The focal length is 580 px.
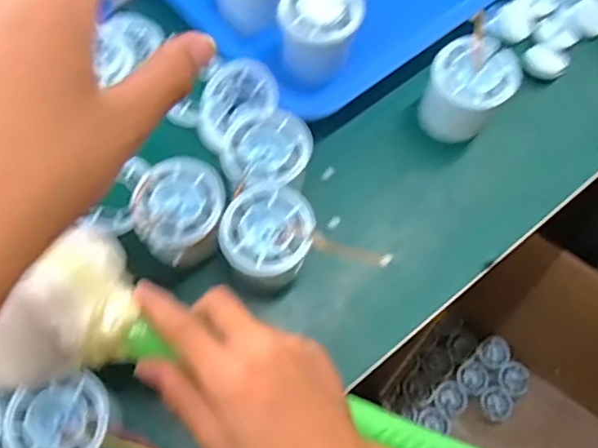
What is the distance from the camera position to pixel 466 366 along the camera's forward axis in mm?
1053

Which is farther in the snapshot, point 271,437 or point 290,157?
point 290,157

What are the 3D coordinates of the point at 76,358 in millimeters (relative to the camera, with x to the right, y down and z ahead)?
(-114, 69, 292)

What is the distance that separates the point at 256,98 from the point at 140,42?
112 millimetres

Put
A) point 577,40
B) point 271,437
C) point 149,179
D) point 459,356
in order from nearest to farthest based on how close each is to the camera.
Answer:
point 271,437 < point 149,179 < point 577,40 < point 459,356

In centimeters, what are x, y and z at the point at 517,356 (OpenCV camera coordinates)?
(38.4, 23.4, 105.4)

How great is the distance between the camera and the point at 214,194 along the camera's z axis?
366 mm

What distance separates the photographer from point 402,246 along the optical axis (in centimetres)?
40.7

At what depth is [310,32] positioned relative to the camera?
410 millimetres

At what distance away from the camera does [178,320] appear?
0.317 m

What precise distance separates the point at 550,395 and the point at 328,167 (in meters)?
0.828

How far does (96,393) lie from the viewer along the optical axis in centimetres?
31.8

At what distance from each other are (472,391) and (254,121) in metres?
0.822

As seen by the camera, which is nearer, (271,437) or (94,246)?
(271,437)

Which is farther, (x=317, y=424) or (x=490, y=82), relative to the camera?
(x=490, y=82)

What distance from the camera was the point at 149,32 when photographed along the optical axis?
45.4 centimetres

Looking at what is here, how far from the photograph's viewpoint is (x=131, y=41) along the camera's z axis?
0.449 m

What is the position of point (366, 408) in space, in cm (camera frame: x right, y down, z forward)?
(4.0, 11.1, 35.2)

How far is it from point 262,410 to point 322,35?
257 millimetres

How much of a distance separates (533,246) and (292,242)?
529mm

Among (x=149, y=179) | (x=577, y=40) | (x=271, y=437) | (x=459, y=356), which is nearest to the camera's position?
(x=271, y=437)

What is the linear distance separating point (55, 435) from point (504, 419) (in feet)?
2.963

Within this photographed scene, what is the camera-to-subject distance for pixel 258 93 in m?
0.417
